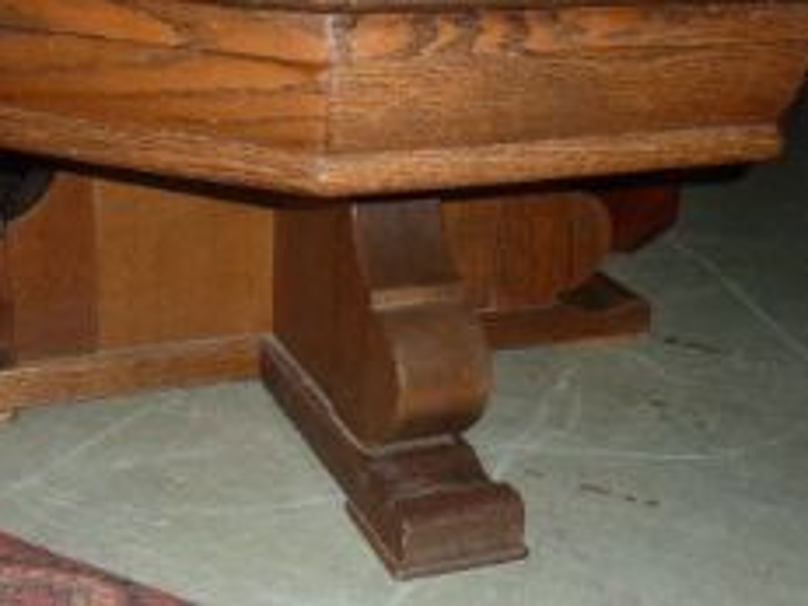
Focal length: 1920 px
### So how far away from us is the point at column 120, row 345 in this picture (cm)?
Roughly 141 cm.

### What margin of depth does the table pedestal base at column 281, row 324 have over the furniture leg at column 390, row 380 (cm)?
Approximately 22 cm.

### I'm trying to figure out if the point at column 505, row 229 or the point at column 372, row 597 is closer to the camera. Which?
Pretty sure it's the point at column 372, row 597.

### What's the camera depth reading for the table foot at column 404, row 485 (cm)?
About 120 cm.

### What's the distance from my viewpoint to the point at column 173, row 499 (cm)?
Looks like 127 cm.

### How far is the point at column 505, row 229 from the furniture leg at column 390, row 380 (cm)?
They're about 35 cm apart.

